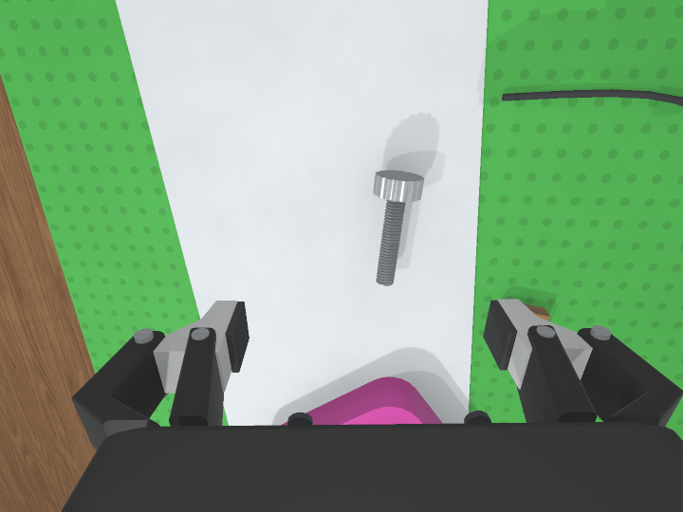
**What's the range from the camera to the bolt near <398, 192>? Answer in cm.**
22.2 centimetres

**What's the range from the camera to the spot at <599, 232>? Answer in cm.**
24.9 centimetres

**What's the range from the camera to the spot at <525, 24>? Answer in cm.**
20.9 centimetres

